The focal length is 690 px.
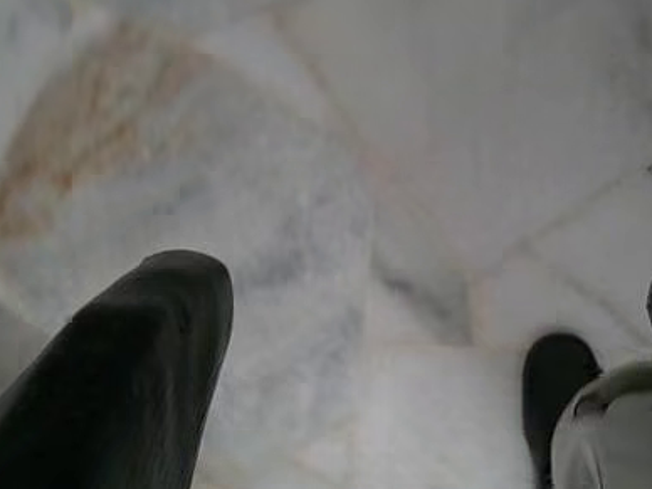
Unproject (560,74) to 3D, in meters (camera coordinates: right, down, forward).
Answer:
(0.206, -0.150, 0.578)

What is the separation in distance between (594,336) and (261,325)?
0.305 metres

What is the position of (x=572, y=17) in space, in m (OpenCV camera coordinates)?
(0.216, -0.199, 0.573)

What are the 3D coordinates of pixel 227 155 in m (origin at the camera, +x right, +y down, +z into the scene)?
(-0.091, -0.084, 0.651)

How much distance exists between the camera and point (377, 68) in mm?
617

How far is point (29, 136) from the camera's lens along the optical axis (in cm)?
69.3

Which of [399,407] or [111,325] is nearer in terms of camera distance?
[111,325]

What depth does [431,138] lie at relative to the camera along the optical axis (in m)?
0.607

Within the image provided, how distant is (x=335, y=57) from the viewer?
2.052ft

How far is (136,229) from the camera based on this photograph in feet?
2.206

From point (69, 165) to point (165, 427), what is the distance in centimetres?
65.8

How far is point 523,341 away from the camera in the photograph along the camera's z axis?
0.593 meters

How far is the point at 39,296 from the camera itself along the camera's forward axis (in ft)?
2.281

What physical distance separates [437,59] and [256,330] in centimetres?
30.1

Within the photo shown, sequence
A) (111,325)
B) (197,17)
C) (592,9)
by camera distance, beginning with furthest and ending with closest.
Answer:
(197,17)
(592,9)
(111,325)

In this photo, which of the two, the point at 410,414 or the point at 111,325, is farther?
the point at 410,414

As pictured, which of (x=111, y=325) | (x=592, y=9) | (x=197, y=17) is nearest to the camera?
(x=111, y=325)

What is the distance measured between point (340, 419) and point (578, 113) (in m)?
0.353

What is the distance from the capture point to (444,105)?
1.980 ft

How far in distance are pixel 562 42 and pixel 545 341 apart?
0.265m

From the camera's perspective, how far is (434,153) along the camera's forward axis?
1.991 ft

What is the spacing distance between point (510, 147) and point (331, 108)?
6.56 inches

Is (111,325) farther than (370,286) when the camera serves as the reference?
No
